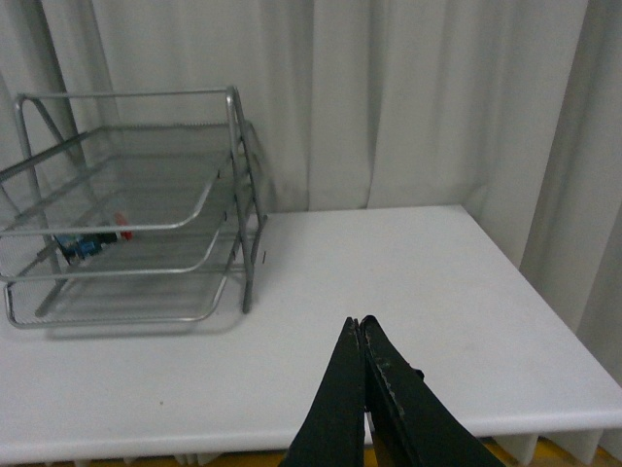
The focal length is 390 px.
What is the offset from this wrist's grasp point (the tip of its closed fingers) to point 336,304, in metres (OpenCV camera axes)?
(0.026, 0.066, 0.422)

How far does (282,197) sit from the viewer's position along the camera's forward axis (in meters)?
0.740

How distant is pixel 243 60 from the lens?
601mm

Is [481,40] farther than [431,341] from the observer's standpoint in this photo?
Yes

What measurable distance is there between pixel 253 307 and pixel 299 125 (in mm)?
334

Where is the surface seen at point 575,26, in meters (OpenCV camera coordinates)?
(0.382, -0.305, 0.554)

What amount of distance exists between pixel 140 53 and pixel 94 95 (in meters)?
0.096

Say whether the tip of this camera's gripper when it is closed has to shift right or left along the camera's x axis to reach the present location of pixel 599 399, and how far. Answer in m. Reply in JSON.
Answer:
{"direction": "right", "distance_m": 0.281}

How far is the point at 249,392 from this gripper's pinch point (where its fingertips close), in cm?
34.2

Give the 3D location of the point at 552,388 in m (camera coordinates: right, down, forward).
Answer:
(0.251, 0.156, 0.398)

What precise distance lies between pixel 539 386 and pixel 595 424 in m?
0.052

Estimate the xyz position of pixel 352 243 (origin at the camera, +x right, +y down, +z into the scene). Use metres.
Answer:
(0.068, 0.009, 0.651)

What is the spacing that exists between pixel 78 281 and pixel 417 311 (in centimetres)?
49.3

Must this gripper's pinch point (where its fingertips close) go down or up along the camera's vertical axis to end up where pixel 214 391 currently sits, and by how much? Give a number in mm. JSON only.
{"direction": "down", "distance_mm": 139}

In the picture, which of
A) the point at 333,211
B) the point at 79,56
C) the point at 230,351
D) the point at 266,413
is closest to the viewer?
the point at 266,413

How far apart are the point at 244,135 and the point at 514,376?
1.543 feet

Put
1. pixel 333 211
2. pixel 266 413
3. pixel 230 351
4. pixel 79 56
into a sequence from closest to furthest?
pixel 266 413
pixel 230 351
pixel 79 56
pixel 333 211

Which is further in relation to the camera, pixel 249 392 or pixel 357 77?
pixel 357 77

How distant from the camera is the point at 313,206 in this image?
75.0cm

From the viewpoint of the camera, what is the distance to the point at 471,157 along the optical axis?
2.347ft

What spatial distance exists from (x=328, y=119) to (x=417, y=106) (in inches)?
6.07

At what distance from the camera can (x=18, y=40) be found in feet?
1.835

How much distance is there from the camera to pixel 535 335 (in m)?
0.464

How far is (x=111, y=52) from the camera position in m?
0.579

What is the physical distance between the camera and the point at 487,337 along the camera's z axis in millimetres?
464

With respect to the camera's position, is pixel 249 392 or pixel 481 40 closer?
pixel 249 392

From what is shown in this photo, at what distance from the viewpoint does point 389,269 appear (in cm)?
58.9
